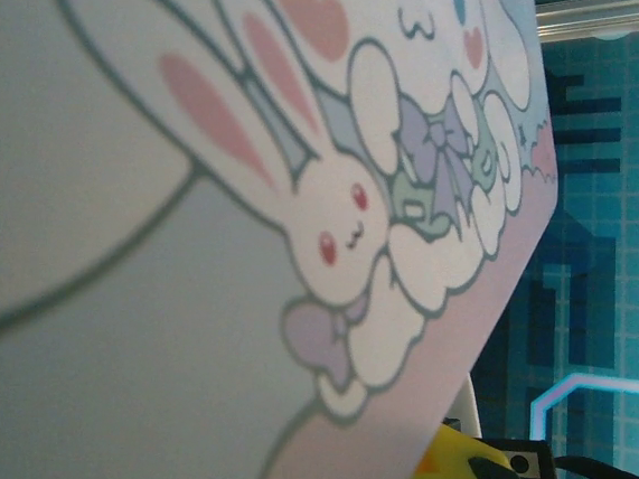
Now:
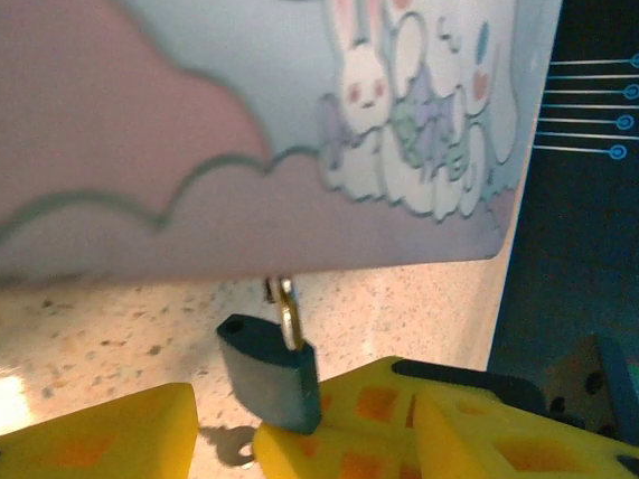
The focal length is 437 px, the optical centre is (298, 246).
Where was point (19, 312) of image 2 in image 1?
out of view
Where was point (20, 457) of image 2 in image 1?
on the gripper
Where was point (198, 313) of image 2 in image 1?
out of view
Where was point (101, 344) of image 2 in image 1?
out of view
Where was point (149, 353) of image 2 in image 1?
out of view
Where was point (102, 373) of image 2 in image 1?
out of view
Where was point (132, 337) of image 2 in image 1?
out of view
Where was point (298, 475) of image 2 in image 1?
out of view
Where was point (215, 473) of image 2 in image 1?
out of view
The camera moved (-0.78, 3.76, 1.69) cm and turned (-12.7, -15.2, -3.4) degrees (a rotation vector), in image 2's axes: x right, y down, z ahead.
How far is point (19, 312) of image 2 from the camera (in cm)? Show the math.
In image 1: out of view, so can't triangulate
Depth ≈ 9.7 cm
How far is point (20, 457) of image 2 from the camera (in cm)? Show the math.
In image 1: it moves with the camera, so can't triangulate
Depth ≈ 6.2 cm
